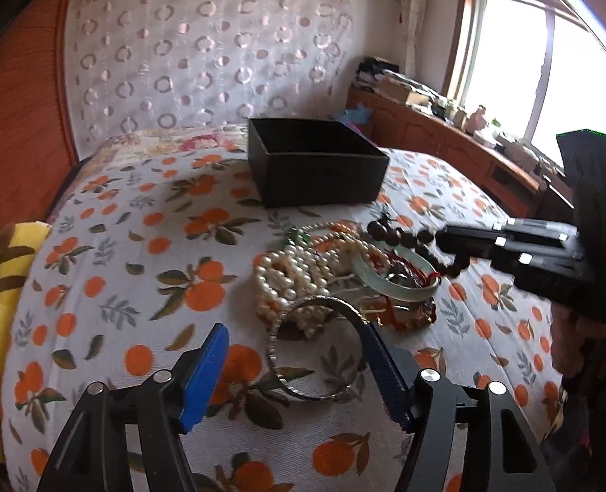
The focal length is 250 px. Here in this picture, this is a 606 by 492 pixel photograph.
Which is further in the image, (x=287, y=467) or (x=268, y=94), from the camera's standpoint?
(x=268, y=94)

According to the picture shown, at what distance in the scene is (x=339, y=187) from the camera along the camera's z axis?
0.786 ft

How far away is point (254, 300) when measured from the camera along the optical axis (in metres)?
0.160

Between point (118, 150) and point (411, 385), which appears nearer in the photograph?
point (411, 385)

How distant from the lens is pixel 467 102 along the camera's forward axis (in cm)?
143.3

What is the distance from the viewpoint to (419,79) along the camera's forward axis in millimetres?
1644

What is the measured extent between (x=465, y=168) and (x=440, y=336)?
1.417 metres

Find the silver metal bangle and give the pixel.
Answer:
(317, 352)

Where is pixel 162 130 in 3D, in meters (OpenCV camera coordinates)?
(-0.775, -0.665, 1.126)

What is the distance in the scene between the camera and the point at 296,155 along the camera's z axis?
201mm

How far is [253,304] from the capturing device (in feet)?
0.516

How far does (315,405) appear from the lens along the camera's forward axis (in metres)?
0.114

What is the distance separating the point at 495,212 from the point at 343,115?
170.7cm

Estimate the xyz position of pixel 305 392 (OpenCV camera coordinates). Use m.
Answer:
(0.002, 0.079, 0.119)

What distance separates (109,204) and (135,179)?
56mm

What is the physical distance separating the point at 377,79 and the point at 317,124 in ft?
6.509

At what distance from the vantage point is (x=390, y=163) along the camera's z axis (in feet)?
1.234

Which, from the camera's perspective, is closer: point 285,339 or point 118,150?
point 285,339
